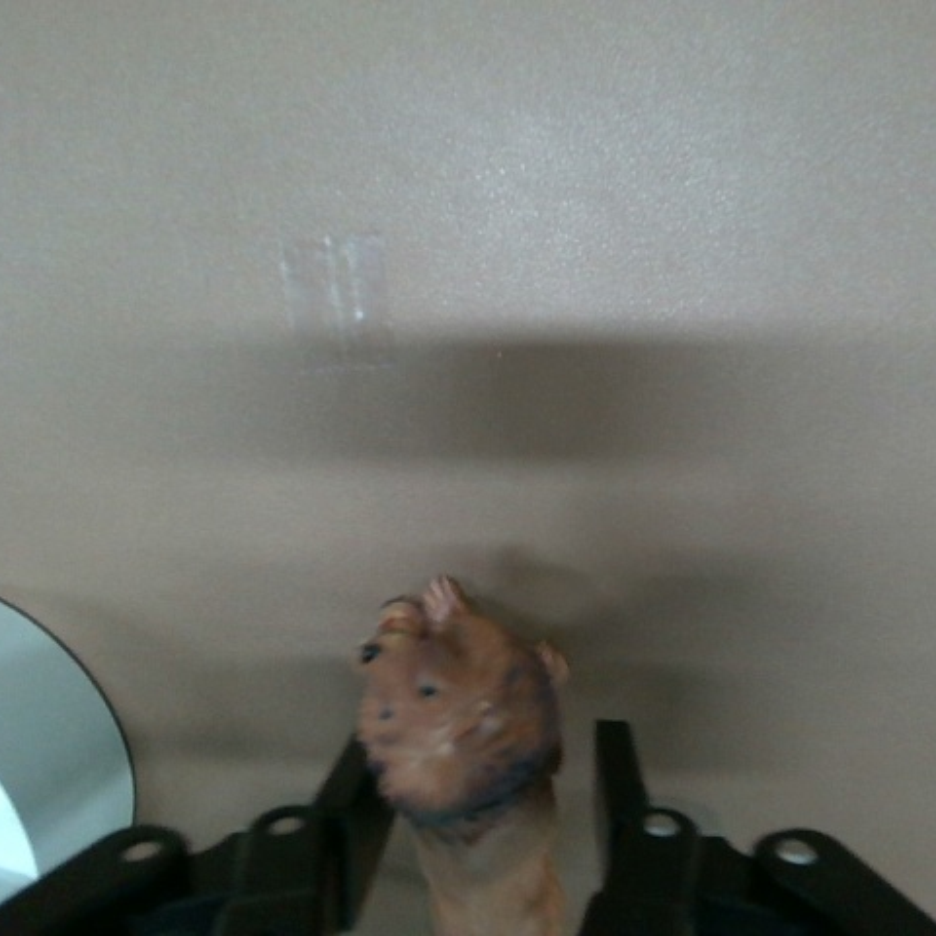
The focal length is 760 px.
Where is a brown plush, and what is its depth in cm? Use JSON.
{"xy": [459, 726], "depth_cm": 12.3}
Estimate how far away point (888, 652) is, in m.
0.185
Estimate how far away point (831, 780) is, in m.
0.194
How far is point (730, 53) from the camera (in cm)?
15.5
